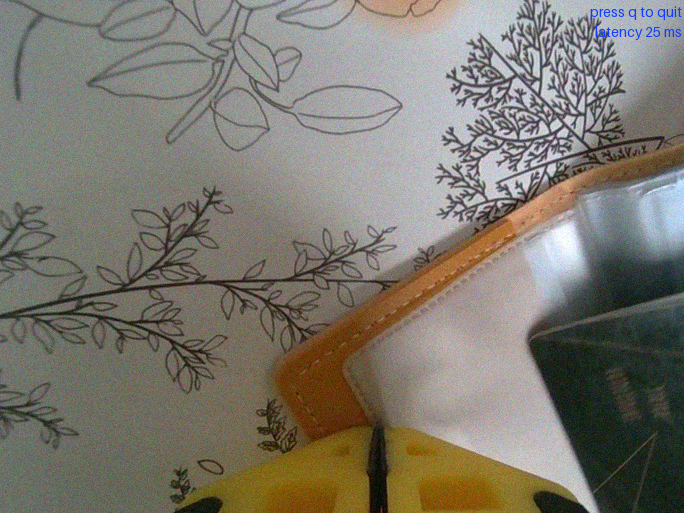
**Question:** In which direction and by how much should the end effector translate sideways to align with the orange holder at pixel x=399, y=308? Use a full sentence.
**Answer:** Relative to the jaws, the side-to-side position of the orange holder at pixel x=399, y=308 is 4 millimeters right.

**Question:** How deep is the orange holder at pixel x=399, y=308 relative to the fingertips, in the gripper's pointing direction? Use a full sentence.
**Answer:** The forward offset of the orange holder at pixel x=399, y=308 from the gripper's fingertips along the approach axis is 9 millimeters.

